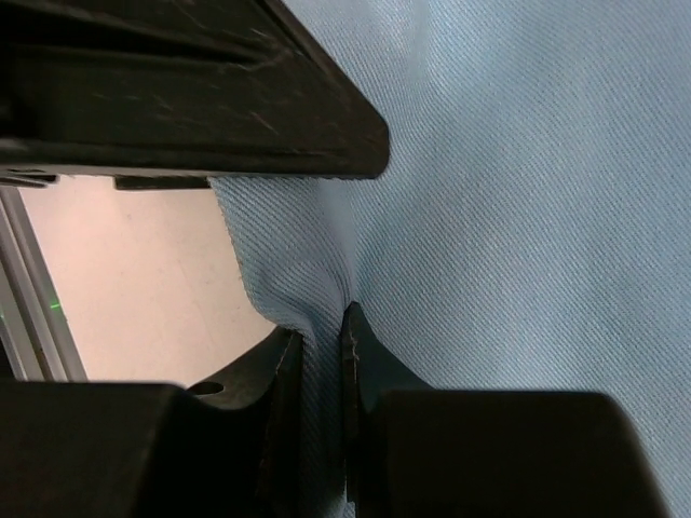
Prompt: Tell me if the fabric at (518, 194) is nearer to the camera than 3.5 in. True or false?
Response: false

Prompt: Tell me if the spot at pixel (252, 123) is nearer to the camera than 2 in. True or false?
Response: false

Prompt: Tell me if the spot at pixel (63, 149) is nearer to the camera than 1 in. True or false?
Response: false

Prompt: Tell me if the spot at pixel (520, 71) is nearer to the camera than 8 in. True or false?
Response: true

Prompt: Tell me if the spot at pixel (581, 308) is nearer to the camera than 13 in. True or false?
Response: true

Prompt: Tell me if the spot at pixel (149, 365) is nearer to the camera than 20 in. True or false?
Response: true

